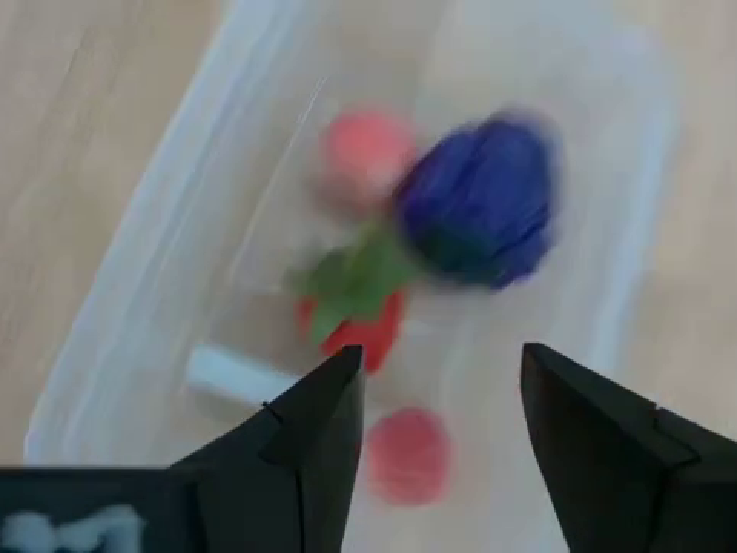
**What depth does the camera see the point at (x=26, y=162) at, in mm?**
152 mm

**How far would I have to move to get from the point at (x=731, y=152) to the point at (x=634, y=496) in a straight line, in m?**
0.230 m

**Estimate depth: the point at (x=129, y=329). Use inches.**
6.1 in

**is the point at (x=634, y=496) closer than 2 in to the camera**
nope

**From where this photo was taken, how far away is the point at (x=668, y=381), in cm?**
20.3 cm

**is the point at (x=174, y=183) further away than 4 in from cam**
yep

